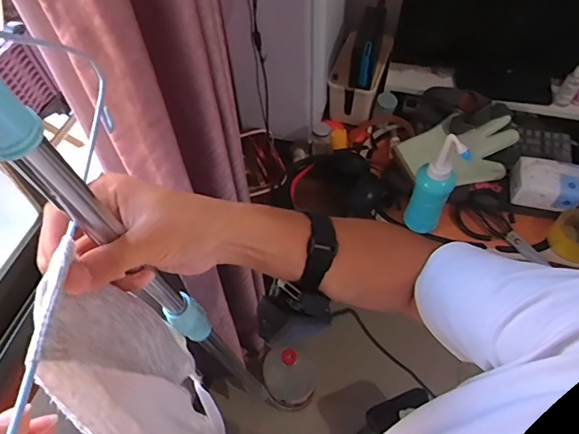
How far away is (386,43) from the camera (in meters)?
1.153

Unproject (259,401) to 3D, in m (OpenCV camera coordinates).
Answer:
(-0.098, 0.599, 1.459)

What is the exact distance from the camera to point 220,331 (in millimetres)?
1003

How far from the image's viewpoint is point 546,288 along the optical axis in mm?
299

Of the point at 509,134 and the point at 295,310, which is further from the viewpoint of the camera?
the point at 509,134

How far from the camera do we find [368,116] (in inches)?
44.14

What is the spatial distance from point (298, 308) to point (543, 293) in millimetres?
174

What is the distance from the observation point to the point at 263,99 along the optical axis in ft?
2.988

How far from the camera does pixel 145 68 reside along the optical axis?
18.93 inches

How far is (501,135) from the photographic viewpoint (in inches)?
40.03

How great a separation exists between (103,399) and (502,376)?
24.9 cm

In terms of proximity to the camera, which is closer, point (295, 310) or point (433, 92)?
point (295, 310)

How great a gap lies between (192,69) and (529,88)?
3.126 ft

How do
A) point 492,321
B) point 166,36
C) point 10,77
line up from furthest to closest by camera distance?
point 166,36
point 10,77
point 492,321

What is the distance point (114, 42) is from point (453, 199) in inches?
31.56

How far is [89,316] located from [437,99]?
0.999 m

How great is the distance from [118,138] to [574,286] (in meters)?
0.484

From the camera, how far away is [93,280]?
0.815 feet

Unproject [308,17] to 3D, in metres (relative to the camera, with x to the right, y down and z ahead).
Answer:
(0.035, -0.373, 0.840)

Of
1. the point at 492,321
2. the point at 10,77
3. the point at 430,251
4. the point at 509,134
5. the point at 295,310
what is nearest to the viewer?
the point at 492,321

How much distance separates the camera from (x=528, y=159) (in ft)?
3.083

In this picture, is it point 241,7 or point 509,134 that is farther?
point 509,134

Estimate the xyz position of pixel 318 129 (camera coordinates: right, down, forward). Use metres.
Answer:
(0.065, -0.196, 1.006)
